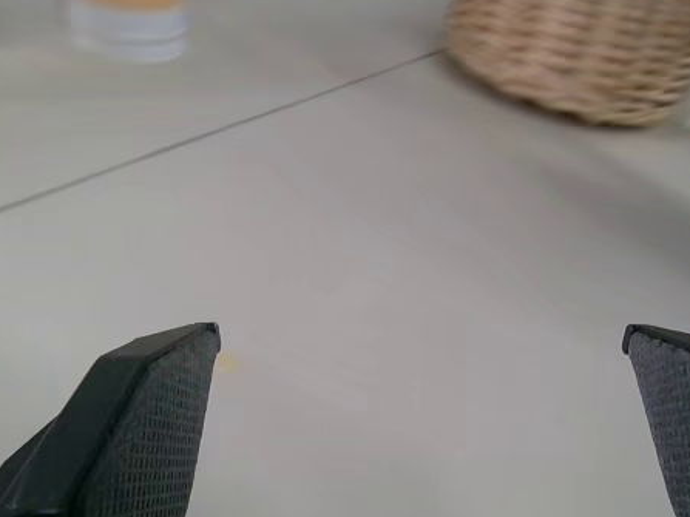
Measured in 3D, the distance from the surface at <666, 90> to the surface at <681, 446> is 43.0 centimetres.
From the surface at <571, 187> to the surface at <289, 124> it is 17.2 centimetres.
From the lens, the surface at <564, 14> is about 40.2 centimetres away.
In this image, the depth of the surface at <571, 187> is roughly 36.6 centimetres.
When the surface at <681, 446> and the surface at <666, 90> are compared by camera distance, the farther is the surface at <666, 90>.
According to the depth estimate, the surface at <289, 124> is 35.3 centimetres from the camera.
